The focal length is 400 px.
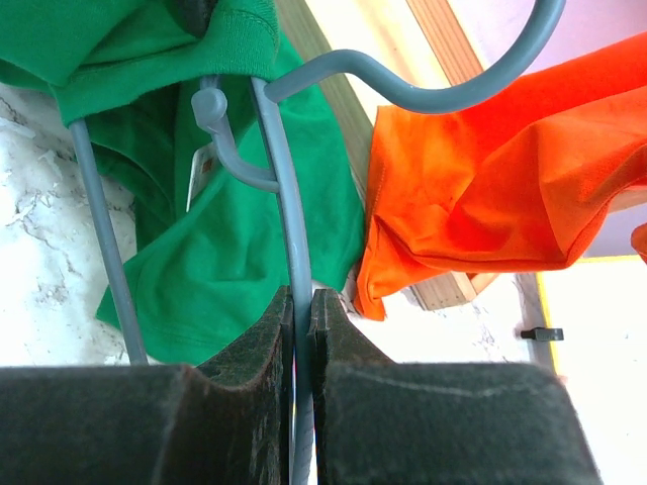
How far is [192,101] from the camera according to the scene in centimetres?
13.1

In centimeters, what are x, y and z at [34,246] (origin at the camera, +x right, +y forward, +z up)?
(-17.0, 23.1, -0.1)

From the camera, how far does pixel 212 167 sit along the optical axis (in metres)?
0.194

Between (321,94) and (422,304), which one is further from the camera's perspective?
(422,304)

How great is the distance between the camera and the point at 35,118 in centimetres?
24.9

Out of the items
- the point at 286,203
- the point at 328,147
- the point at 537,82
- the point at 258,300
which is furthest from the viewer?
the point at 537,82

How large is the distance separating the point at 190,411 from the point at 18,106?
29.6 cm

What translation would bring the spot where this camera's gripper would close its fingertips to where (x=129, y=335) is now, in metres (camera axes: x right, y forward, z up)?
(-0.089, 0.045, -0.027)

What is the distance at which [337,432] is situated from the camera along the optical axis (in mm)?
32

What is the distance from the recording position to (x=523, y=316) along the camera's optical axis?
1.512 ft

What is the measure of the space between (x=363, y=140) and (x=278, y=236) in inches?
4.72

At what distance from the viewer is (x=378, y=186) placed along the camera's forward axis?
1.099 ft

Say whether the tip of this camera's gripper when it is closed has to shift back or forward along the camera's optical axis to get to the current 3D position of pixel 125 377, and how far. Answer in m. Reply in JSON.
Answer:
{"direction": "back", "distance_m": 0.115}

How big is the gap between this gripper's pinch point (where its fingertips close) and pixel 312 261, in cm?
16.3

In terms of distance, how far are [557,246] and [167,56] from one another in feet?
0.672

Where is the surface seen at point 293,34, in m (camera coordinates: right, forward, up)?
(-0.029, 0.359, 0.190)

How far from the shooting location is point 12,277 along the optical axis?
0.727ft

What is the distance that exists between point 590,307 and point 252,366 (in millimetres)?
481

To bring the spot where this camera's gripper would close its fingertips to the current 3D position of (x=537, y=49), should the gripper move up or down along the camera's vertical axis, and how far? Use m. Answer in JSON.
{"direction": "up", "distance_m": 0.065}

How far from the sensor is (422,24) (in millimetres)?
496

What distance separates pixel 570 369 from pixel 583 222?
316 mm

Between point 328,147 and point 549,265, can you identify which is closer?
point 549,265

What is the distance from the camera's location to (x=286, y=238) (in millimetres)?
131

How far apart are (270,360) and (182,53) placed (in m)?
0.115

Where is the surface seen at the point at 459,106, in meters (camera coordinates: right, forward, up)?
(0.035, 0.103, 0.036)

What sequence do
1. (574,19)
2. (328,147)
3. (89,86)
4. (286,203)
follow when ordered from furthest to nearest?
(574,19) > (328,147) > (89,86) > (286,203)

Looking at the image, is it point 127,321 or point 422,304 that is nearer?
point 127,321
